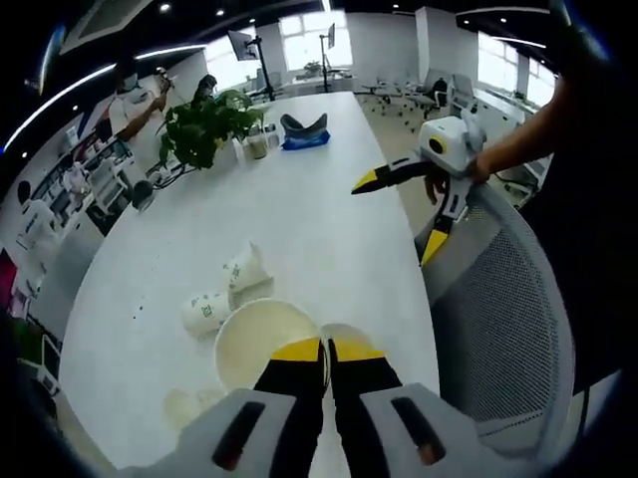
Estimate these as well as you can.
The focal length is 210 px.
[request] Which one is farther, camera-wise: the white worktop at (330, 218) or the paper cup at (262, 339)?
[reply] white worktop
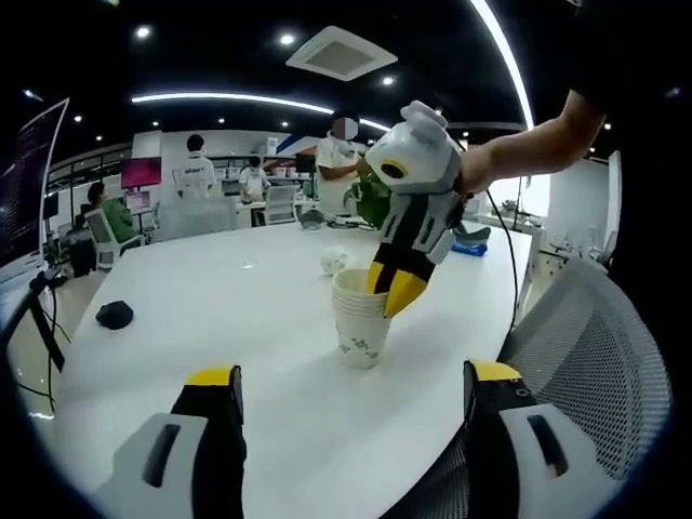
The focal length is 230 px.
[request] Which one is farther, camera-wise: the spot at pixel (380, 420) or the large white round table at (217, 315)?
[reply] large white round table at (217, 315)
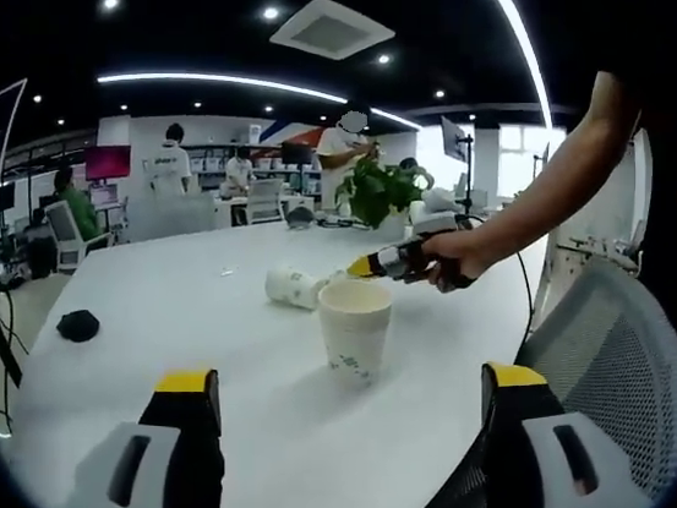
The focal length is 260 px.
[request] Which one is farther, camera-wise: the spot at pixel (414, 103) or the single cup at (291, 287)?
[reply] spot at pixel (414, 103)
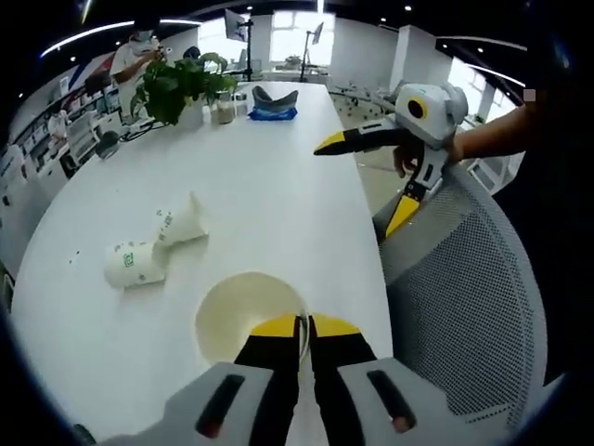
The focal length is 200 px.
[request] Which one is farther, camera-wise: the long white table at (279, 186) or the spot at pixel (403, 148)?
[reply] long white table at (279, 186)
